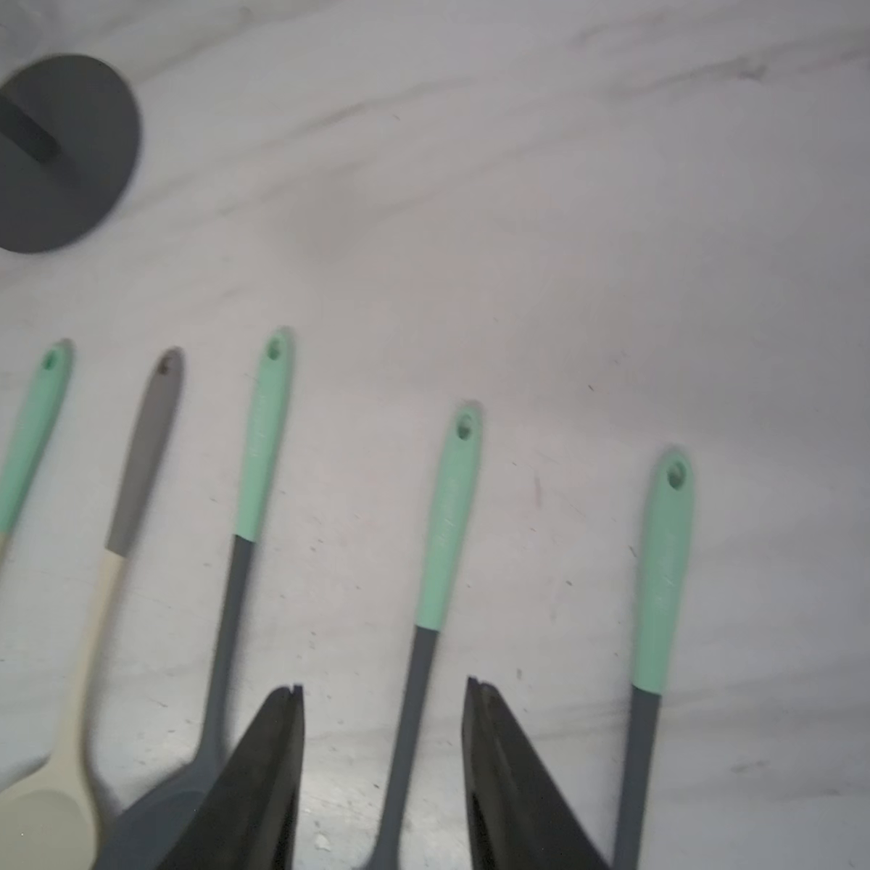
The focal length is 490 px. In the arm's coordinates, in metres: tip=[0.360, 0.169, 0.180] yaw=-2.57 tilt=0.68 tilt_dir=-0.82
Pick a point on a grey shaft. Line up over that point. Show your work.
Grey shaft: at (165, 382)
Spot straight below the gripper: (428, 607)
Error right in the picture ≈ -0.158 m
Error up in the picture ≈ 0.119 m
Picture right, in the arm's axes = (cos(yaw), sin(yaw)) = (cos(-2.57), sin(-2.57)) = (-0.841, -0.541)
Picture up, in the arm's axes = (-sin(yaw), cos(yaw)) = (0.541, -0.841)
Move = error right * picture right + error up * picture up = -0.158 * (-0.841, -0.541) + 0.119 * (0.541, -0.841) = (0.197, -0.015) m
New position = tip + move = (0.360, 0.169) + (0.197, -0.015) = (0.557, 0.154) m
Length of the move = sqrt(0.197^2 + (-0.015)^2) = 0.198 m
Lined up before moving (within 0.02 m)? 0.198 >= 0.02, so no
